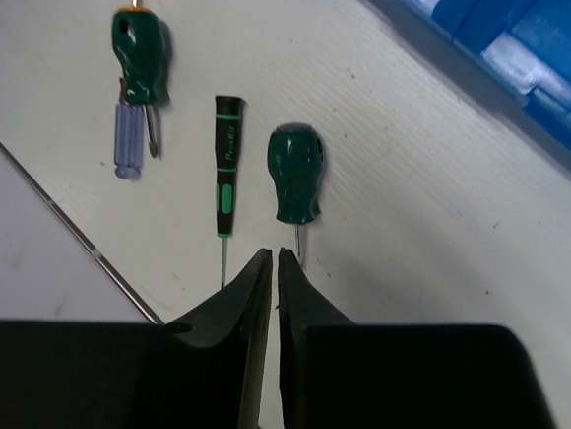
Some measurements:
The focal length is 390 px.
Tell me the distance from the viewpoint to the surface at (155, 305). In centimetres, please.
About 32.7 cm.
Is the stubby green screwdriver at pixel (296, 175) further back in the scene than the surface at (156, 213)?
No.
The surface at (99, 151) and the surface at (125, 19): which of them is farther from the lens?
The surface at (99, 151).
Between the surface at (149, 236) and the surface at (349, 138), what's closest to the camera?
The surface at (349, 138).
Estimate the camera's range to the surface at (232, 78). In centimetres, please.
About 25.5 cm.
